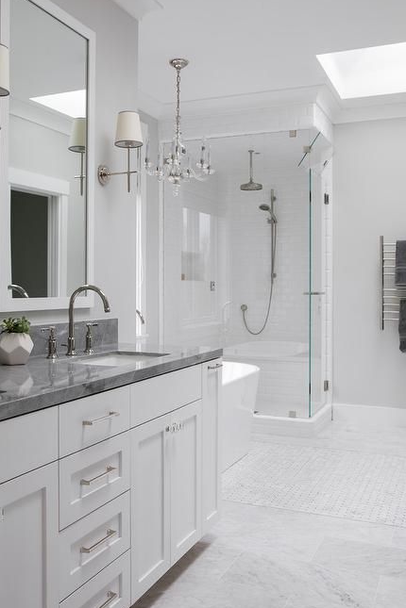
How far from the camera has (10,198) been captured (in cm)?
223

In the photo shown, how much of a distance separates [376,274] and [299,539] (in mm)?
2723

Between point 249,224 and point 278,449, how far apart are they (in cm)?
180

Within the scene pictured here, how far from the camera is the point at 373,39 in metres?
3.55

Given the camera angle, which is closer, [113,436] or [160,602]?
[113,436]

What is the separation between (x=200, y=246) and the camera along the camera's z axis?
4.96 m

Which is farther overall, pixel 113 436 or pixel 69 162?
pixel 69 162

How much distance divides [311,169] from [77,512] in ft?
11.6

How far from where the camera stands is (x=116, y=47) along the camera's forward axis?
2928 millimetres

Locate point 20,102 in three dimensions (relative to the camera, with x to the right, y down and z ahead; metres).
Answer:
(-0.69, -0.76, 2.27)

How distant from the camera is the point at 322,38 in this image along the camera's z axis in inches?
138

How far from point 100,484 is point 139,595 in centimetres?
51

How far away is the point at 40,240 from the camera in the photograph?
2416 millimetres

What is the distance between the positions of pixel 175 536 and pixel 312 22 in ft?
8.92

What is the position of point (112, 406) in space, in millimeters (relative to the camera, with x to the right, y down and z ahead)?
(-275, 313, 1845)

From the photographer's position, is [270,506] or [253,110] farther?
[253,110]

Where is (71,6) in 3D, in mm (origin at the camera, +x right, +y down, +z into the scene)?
(-569, -1290, 2601)

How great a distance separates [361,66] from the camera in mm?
4512

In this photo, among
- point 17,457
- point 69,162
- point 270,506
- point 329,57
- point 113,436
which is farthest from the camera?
point 329,57

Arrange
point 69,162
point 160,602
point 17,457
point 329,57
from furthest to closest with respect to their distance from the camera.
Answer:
point 329,57 → point 69,162 → point 160,602 → point 17,457

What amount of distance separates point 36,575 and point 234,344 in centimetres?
353

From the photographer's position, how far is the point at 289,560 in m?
2.53

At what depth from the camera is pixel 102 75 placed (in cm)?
282
